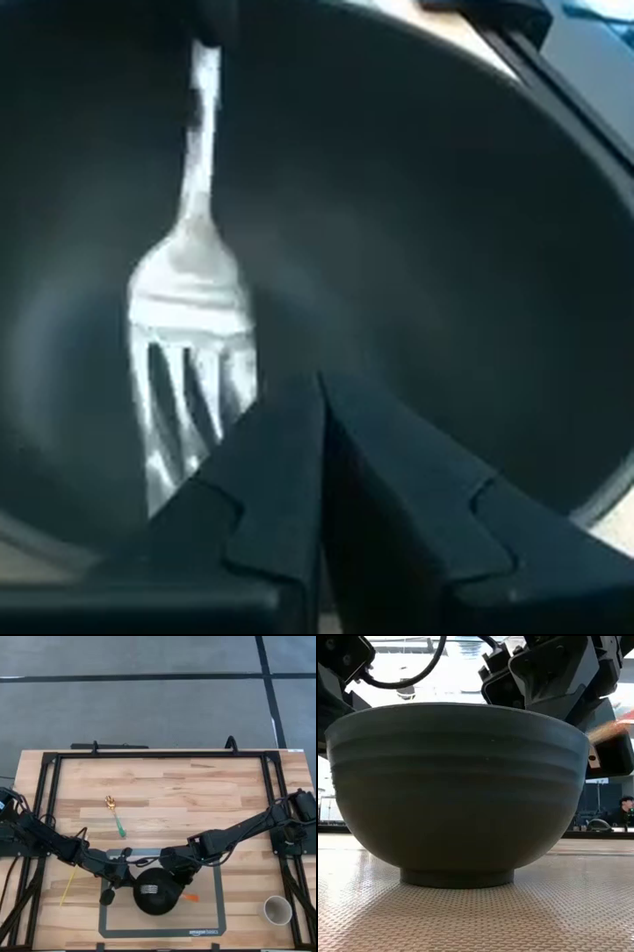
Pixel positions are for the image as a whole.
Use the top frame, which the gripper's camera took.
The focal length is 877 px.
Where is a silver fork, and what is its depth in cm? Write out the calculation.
Location: (190, 306)
Edges: (129, 283), (240, 270)
Apparent size = √((240 - 129)² + (283 - 270)²) = 112 px
True size ≈ 2.6 cm
Distance from the camera = focal length × true size / apparent size = 877 × 2.6 / 112 = 20.4 cm
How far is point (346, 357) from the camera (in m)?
0.207
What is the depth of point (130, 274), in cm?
21.3
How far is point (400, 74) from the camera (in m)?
0.207
